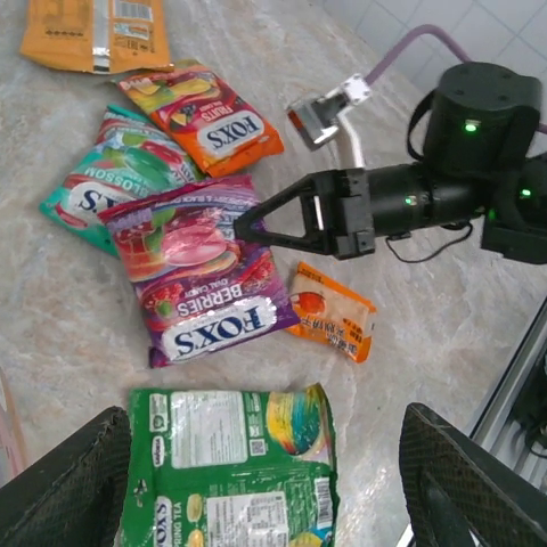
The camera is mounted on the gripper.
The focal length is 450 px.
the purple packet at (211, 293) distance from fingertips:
29.0 cm
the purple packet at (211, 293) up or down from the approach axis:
down
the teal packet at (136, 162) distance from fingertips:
37.7 cm
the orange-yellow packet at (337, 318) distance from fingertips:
35.5 cm
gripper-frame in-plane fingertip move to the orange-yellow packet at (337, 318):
right by 7.5 cm; down by 16.8 cm
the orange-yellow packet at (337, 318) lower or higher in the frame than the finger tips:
higher
